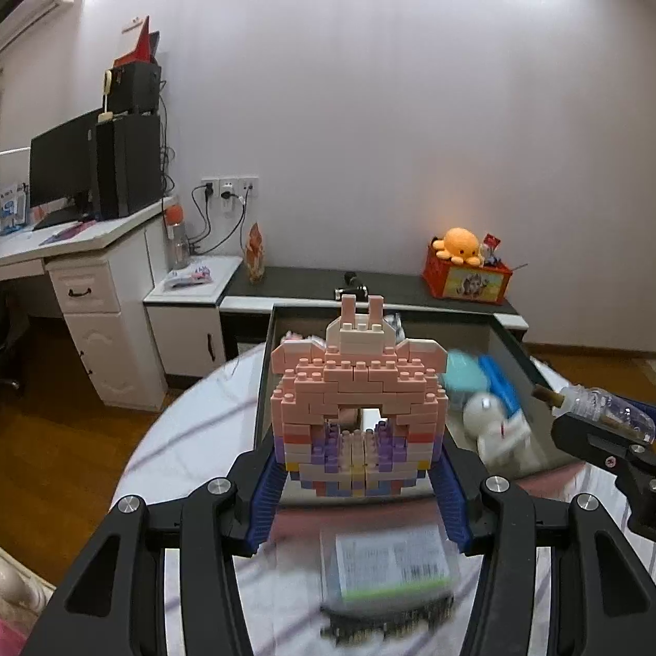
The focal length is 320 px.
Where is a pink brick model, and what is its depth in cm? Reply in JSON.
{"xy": [363, 368], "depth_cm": 8.5}
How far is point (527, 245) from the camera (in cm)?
135.2
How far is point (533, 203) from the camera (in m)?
1.23
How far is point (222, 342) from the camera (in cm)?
110.2
